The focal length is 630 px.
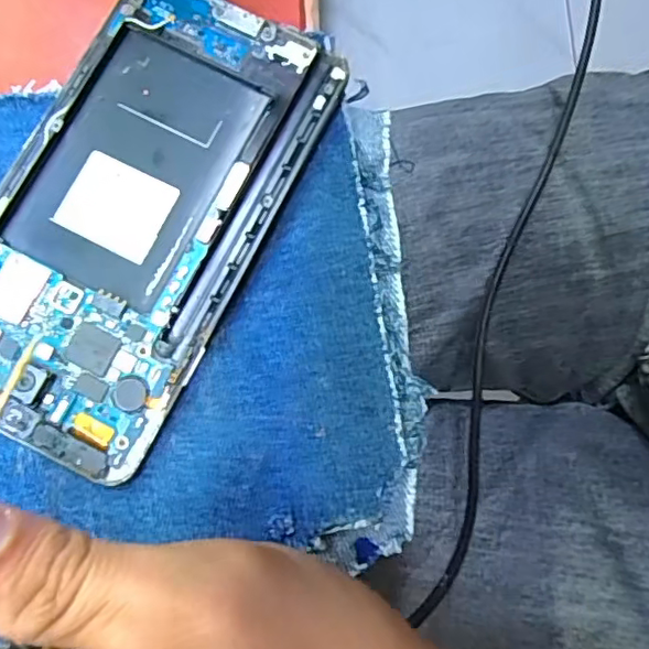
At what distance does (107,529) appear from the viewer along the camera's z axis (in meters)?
0.175

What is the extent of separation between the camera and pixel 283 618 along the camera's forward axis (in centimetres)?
11.6

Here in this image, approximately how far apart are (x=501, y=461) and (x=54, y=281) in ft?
0.791

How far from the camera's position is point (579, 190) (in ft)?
0.975

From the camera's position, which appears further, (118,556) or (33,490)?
(33,490)

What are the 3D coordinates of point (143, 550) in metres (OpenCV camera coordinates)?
(-0.035, 0.044, 0.122)

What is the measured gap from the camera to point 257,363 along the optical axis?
0.187 meters

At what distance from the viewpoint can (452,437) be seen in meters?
0.338

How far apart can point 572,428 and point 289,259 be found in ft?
0.789

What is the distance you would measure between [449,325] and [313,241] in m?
0.107

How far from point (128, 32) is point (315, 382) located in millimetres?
127

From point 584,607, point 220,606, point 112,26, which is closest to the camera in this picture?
point 220,606

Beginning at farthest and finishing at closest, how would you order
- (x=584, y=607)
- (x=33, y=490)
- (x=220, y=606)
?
(x=584, y=607) > (x=33, y=490) > (x=220, y=606)

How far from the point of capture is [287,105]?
19.7 centimetres

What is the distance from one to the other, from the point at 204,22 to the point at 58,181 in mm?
70

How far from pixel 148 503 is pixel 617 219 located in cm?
25.0

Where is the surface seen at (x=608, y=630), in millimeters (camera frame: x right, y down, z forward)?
(130, 141, 302)

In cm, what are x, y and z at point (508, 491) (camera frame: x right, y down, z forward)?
(8.9, 8.1, 31.5)

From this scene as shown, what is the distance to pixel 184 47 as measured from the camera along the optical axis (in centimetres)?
20.0

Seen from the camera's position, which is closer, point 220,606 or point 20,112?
point 220,606

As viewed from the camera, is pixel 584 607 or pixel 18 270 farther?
pixel 584 607

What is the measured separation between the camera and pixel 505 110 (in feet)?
1.017

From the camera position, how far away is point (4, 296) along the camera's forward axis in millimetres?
178
